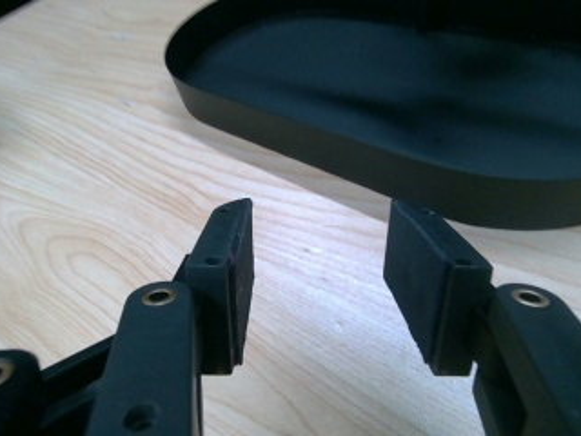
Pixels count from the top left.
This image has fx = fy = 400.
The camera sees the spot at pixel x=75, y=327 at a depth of 17 centimetres.
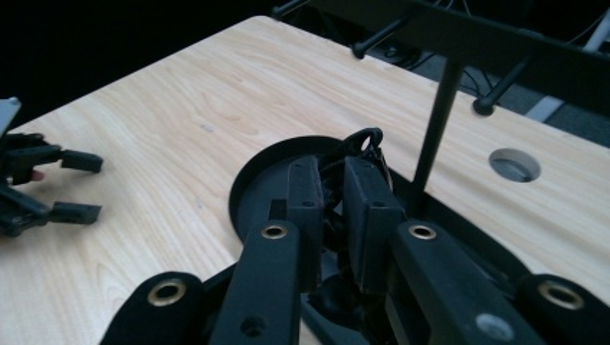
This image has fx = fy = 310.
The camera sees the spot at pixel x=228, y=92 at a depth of 47 centimetres.
